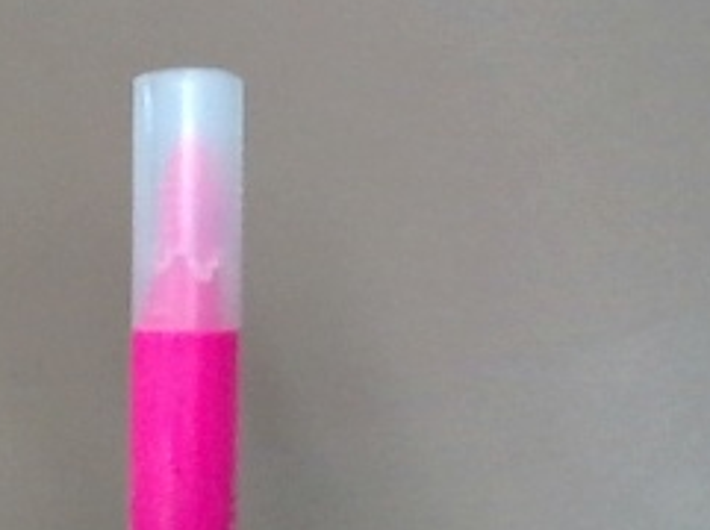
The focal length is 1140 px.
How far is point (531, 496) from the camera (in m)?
0.404
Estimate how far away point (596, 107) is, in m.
0.372
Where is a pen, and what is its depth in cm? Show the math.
Location: (184, 304)
Edge pixels: (131, 501), (231, 502)
Size in pixels = √((231 − 131)² + (502 − 501)²) = 100 px
True size ≈ 1.3 cm
Distance = focal length × true size / size in pixels = 1140 × 1.3 / 100 = 14.8 cm
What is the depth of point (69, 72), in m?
0.380
